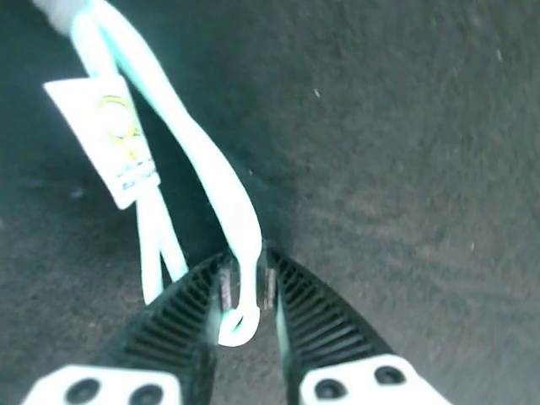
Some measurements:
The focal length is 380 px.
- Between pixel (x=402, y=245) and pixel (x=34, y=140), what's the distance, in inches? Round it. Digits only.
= 5
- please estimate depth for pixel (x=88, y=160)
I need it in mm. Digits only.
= 122
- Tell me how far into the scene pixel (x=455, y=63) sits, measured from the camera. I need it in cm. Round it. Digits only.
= 14
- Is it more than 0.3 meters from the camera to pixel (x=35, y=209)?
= No.
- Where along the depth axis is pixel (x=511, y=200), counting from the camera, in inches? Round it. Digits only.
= 6
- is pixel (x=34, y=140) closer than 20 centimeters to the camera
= Yes.
